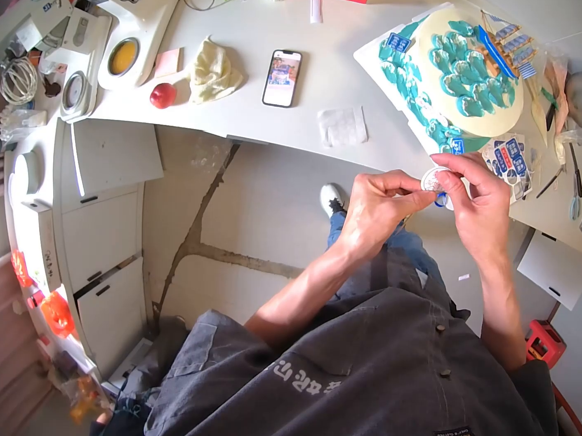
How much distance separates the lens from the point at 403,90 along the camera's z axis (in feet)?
1.304

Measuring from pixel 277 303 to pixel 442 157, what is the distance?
27.9 cm

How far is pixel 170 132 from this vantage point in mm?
1272

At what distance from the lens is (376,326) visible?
0.284 metres

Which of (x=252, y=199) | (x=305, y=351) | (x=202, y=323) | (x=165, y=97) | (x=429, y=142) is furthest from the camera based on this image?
(x=252, y=199)

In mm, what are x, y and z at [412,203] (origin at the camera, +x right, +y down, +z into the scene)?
(137, -16, 265)

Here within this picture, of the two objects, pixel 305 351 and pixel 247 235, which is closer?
pixel 305 351

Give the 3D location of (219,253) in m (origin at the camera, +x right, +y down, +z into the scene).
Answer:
(-0.447, 0.222, 1.534)

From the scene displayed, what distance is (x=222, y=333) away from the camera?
0.294m

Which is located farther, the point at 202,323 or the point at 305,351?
the point at 202,323

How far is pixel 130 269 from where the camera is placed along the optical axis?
4.520ft

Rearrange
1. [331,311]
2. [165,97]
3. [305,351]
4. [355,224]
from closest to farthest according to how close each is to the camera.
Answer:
[305,351] < [355,224] < [331,311] < [165,97]

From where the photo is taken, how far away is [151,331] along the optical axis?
1.878 meters

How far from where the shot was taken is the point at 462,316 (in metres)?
0.437

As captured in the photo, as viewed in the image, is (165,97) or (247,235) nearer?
(165,97)

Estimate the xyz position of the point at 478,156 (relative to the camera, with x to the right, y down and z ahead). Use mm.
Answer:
(216, -72, 228)

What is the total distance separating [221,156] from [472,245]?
1.337m

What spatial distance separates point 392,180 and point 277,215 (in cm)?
118.7

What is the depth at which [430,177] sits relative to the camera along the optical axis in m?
0.260

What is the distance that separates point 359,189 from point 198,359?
10.76 inches

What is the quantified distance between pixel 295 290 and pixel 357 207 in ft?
0.435

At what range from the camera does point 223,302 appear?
1651 millimetres

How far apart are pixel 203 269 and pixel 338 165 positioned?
115.0 cm
